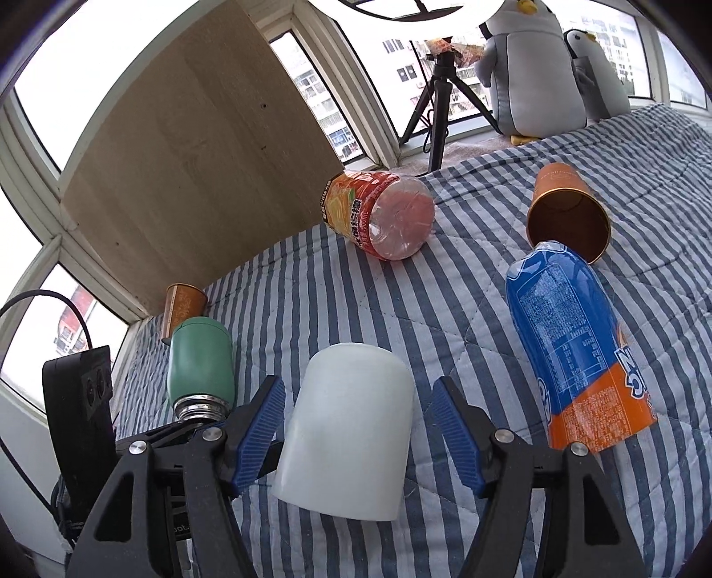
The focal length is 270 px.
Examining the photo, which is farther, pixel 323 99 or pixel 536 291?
pixel 323 99

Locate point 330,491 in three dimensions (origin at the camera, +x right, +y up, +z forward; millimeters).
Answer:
(-12, -85, 107)

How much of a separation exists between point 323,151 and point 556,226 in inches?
12.08

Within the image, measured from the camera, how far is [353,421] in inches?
4.99

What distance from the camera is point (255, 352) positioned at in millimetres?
288

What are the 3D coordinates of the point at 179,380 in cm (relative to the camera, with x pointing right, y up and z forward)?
(-17.0, -6.9, 21.7)

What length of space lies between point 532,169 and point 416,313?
0.827 feet

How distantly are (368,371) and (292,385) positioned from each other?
0.402 ft

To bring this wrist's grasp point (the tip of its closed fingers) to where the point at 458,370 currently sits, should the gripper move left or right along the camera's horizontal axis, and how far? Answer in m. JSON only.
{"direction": "right", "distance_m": 0.071}

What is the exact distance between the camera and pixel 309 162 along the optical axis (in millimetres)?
349

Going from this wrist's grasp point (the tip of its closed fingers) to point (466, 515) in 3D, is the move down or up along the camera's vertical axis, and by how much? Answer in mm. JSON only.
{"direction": "down", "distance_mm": 89}

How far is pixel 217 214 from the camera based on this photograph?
0.391 metres

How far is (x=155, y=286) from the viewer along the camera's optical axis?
0.481 metres

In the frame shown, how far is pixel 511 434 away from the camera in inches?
2.78

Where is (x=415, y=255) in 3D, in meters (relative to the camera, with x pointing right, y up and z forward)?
(0.058, 0.052, 0.267)

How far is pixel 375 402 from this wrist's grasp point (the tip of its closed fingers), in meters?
0.015

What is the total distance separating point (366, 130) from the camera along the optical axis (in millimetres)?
387

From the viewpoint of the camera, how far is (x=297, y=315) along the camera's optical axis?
292mm

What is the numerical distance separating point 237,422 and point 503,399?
0.514ft

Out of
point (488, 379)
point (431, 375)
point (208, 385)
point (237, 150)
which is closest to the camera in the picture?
point (488, 379)

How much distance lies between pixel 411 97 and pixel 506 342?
17.21 inches

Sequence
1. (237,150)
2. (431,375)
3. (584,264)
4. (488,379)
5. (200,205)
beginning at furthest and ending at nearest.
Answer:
1. (200,205)
2. (237,150)
3. (431,375)
4. (488,379)
5. (584,264)

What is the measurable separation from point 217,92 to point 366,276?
340mm

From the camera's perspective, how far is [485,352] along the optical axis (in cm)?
18.0

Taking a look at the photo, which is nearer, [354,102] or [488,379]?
[488,379]

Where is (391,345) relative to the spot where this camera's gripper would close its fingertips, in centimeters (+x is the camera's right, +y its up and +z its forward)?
(2.7, 0.6, 9.1)

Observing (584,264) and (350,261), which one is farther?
(350,261)
